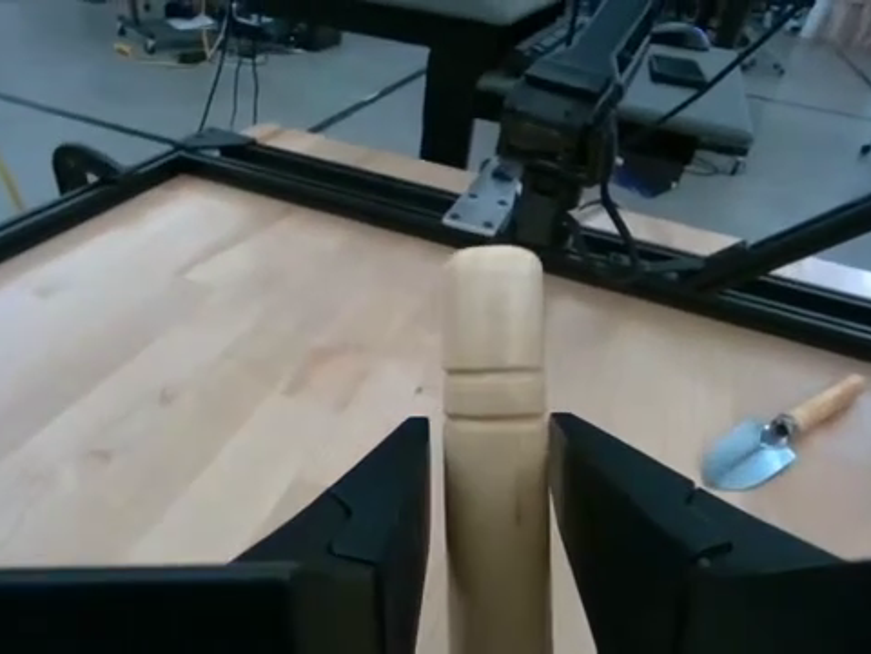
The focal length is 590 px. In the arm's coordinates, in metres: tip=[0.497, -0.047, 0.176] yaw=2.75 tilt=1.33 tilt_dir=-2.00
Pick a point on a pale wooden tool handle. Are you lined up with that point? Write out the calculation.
Pale wooden tool handle: pixel (833, 400)
Where the gripper would land if it went straight down: (483, 434)
Error right in the picture ~ 0.291 m
Error up in the picture ~ 0.227 m
Picture right, in the arm's axes = (cos(yaw), sin(yaw)) = (cos(2.75), sin(2.75)) = (-0.924, 0.382)
Picture up, in the arm's axes = (-sin(yaw), cos(yaw)) = (-0.382, -0.924)
Move = error right * picture right + error up * picture up = 0.291 * (-0.924, 0.382) + 0.227 * (-0.382, -0.924) = (-0.356, -0.099) m
New position = tip + move = (0.497, -0.047) + (-0.356, -0.099) = (0.141, -0.146) m
Length of the move = sqrt((-0.356)**2 + (-0.099)**2) = 0.370 m
Lined up (within 0.02 m)? 0.370 >= 0.02, so no
